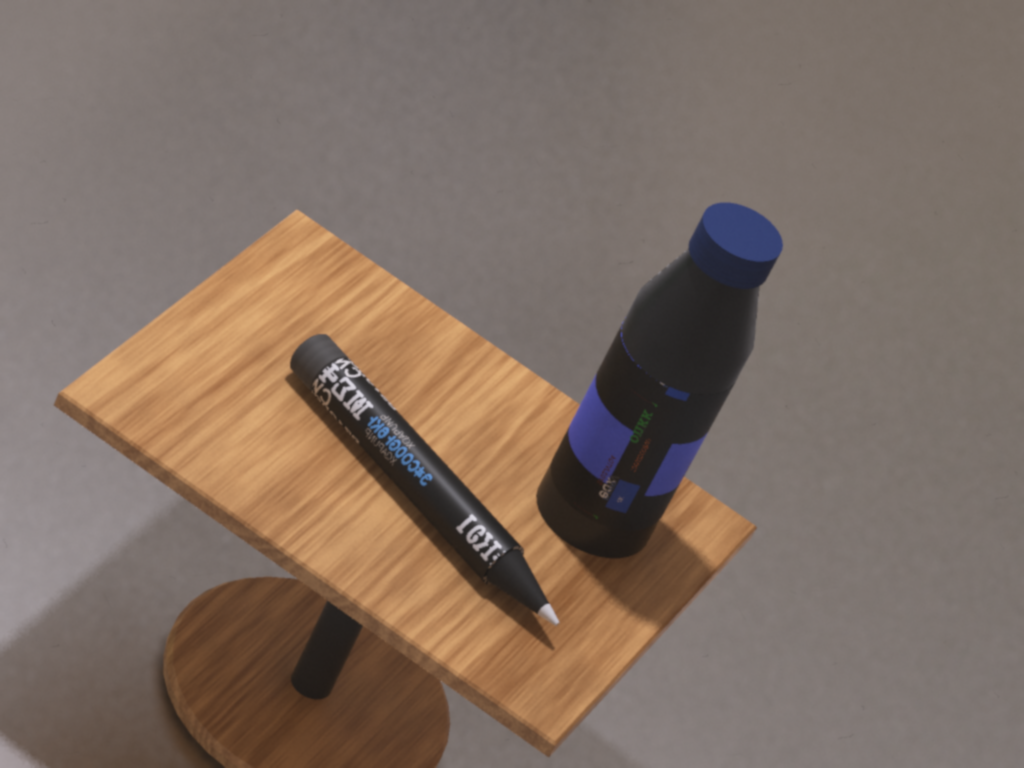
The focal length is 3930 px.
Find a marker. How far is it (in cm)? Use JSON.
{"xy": [418, 471], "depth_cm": 139.9}
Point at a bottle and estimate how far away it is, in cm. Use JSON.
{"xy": [660, 387], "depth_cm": 137.4}
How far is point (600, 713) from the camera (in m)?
1.561
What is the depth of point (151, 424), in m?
1.390
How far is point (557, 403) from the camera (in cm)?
148.1
